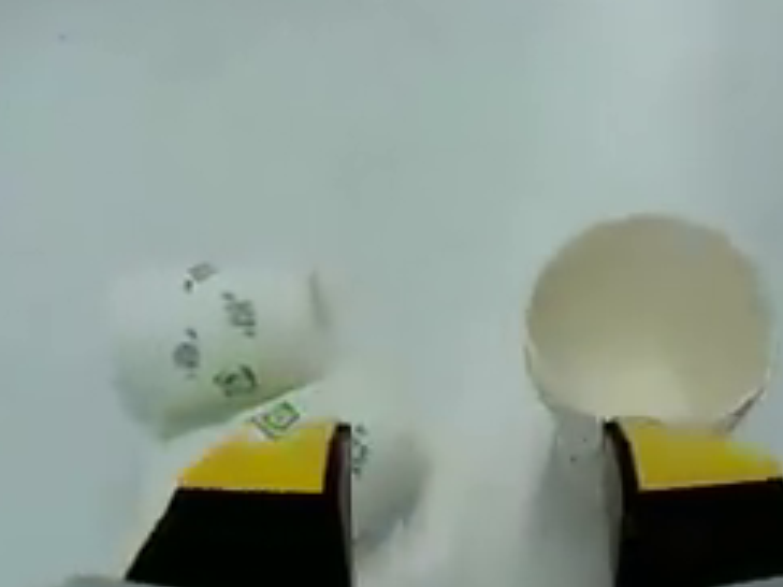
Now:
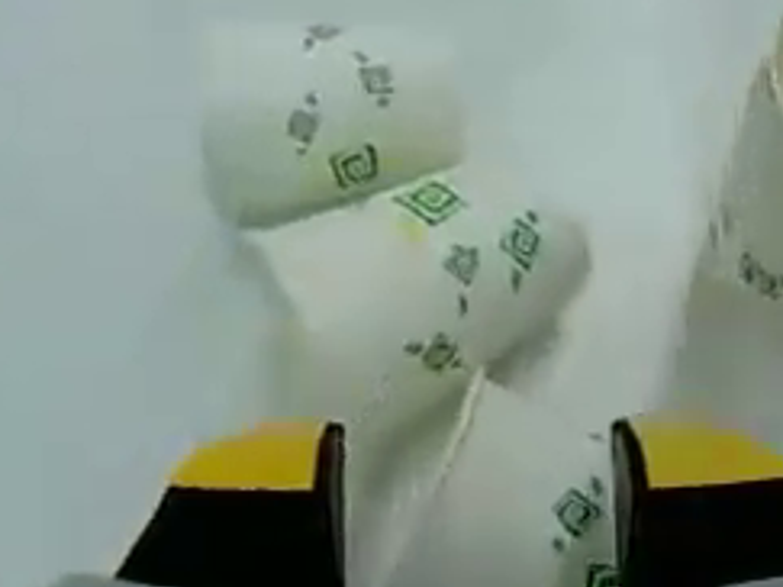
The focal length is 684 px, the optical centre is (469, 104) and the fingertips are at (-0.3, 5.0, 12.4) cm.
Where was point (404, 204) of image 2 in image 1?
[257, 424]
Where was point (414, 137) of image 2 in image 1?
[279, 358]
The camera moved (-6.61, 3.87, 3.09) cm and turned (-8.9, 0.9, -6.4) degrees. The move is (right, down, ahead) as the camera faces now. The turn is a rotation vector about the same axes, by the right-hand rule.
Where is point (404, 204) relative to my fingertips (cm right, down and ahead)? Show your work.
Match in image 1: (257, 424)
Lens distortion: too large to triangulate
Estimated depth ≈ 18.3 cm
Right of the camera = (x − centre x) × depth ÷ focal length = (404 − 469) × 18.3 ÷ 684 = -1.7 cm
Down from the camera = (y − centre y) × depth ÷ focal length = (204 − 104) × 18.3 ÷ 684 = 2.7 cm
Offset = (right, down, depth) − fingertips = (-1.7, 2.7, 18.3) − (-0.3, 5.0, 12.4) = (-1.4, -2.3, 5.9) cm
Is that point where the fingertips would close? no
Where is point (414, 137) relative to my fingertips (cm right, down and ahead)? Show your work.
Match in image 1: (279, 358)
Lens distortion: too large to triangulate
Estimated depth ≈ 22.0 cm
Right of the camera = (x − centre x) × depth ÷ focal length = (414 − 469) × 22.0 ÷ 684 = -1.8 cm
Down from the camera = (y − centre y) × depth ÷ focal length = (137 − 104) × 22.0 ÷ 684 = 1.1 cm
Offset = (right, down, depth) − fingertips = (-1.8, 1.1, 22.0) − (-0.3, 5.0, 12.4) = (-1.5, -3.9, 9.6) cm
Is that point where the fingertips would close? no
